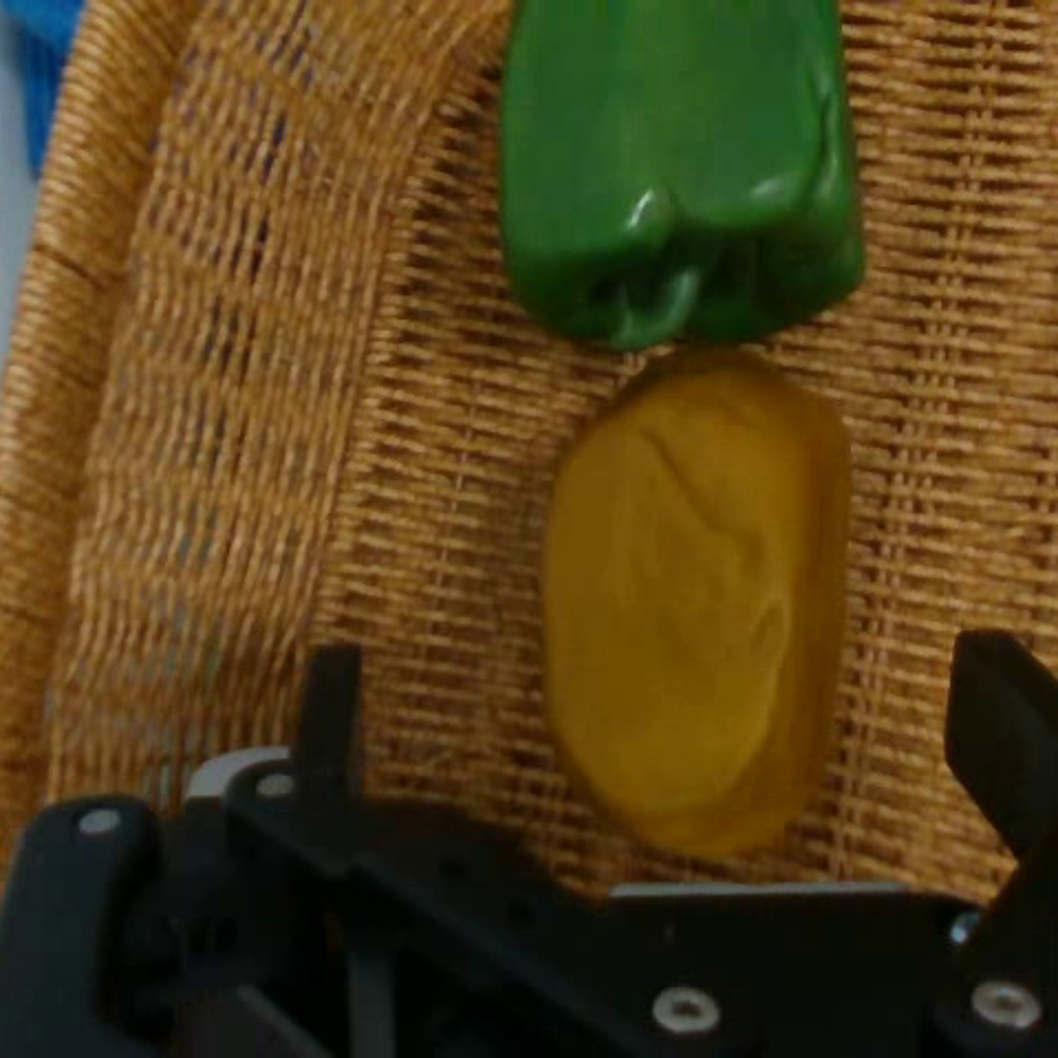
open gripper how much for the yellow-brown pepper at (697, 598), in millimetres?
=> approx. 54mm
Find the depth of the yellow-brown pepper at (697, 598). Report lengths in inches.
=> approx. 8.6in
